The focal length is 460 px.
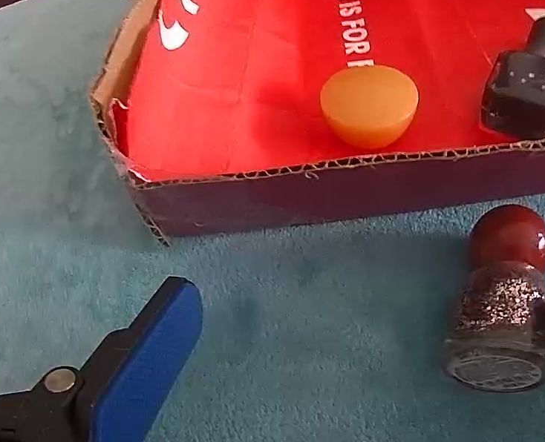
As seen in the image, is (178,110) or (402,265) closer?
(402,265)

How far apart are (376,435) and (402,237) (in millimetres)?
66

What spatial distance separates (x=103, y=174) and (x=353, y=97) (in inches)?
4.50

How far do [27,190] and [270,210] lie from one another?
134 mm

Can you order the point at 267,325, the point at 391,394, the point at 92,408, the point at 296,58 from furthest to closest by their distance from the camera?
the point at 296,58 → the point at 267,325 → the point at 391,394 → the point at 92,408

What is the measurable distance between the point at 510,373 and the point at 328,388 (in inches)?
1.95

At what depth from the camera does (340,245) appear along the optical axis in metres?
0.15

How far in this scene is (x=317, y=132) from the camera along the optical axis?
17.7 cm

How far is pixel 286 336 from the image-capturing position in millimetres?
135

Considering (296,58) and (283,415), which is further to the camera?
(296,58)

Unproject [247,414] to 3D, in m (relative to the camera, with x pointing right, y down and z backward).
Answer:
(-0.009, 0.055, -0.123)

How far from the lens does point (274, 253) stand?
0.507 ft

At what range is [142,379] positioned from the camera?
0.296 ft

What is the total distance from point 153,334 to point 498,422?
90 mm

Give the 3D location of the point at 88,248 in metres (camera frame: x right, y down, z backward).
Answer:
(-0.073, 0.012, -0.171)

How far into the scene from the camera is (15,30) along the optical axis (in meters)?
0.35

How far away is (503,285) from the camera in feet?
0.34

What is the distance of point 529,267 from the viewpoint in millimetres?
109

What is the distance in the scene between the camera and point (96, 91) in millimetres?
120

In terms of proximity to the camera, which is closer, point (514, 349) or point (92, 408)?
point (92, 408)

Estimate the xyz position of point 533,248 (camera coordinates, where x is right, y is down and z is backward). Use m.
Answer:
(0.071, 0.010, -0.112)

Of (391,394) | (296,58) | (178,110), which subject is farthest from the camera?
(296,58)

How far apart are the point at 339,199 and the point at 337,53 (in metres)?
0.11
